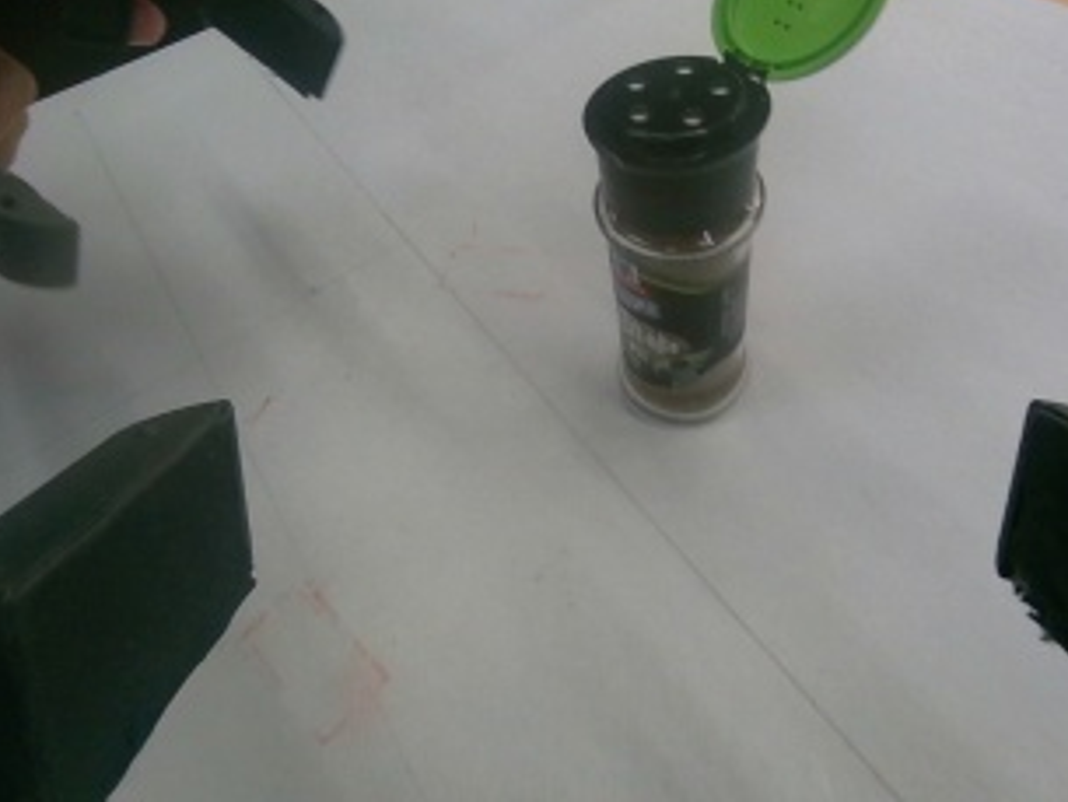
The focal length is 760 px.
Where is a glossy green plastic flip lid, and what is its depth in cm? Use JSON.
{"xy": [803, 15], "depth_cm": 17.0}
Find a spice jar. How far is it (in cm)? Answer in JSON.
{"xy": [677, 306], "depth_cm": 19.6}
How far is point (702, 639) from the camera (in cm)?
20.2
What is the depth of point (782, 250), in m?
0.277
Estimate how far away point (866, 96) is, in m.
0.320
